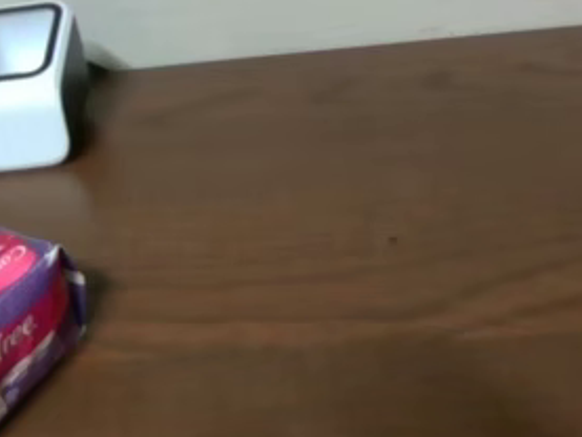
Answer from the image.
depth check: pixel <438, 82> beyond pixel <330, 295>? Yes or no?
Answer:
Yes.
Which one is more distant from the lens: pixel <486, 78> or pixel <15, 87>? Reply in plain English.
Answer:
Between pixel <15, 87> and pixel <486, 78>, the one that lies farther from the camera is pixel <486, 78>.
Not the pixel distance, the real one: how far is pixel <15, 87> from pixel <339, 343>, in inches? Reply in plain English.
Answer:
The 3D distance between pixel <15, 87> and pixel <339, 343> comes to 11.1 inches.
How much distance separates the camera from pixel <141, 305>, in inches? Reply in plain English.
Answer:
Pixel <141, 305> sits 14.1 inches from the camera.
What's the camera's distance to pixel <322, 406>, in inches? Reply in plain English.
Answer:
The z-distance from the camera to pixel <322, 406> is 11.8 inches.
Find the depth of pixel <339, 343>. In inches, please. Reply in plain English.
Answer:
Pixel <339, 343> is at a depth of 12.8 inches.
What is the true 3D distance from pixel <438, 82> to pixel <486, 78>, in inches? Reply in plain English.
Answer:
A string stretched from pixel <438, 82> to pixel <486, 78> would measure 1.4 inches.
